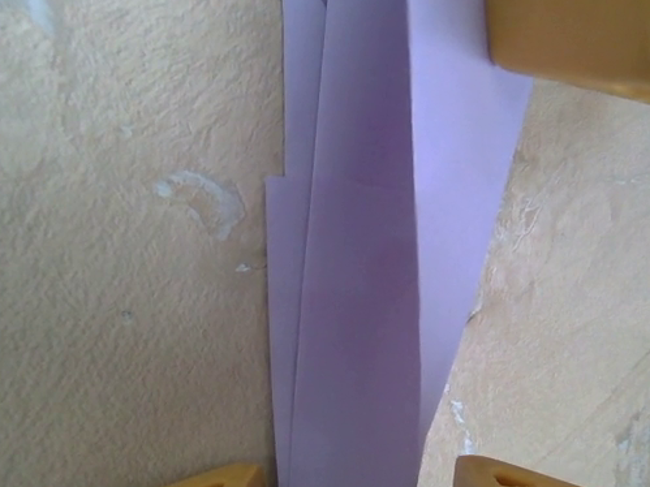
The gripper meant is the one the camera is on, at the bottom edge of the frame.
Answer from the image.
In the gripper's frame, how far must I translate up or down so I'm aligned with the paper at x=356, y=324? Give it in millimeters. up 26
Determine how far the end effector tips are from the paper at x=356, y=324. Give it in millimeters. 29
